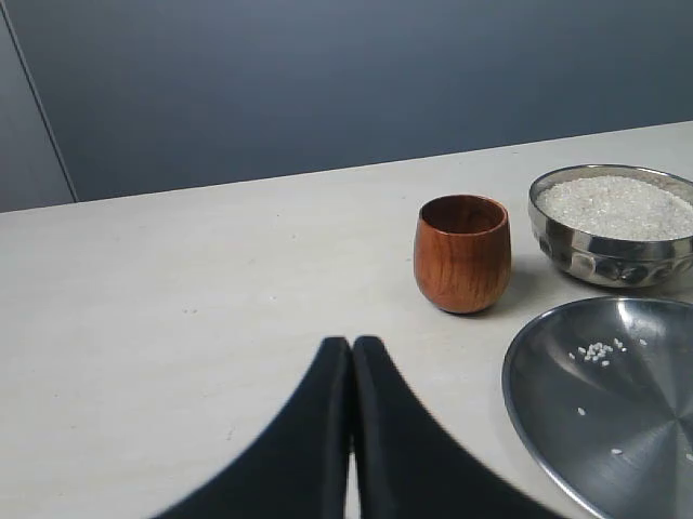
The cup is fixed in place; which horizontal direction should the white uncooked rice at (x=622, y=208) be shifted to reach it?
Left.
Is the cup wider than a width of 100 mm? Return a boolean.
False
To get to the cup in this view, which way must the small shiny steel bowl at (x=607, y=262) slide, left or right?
Left.
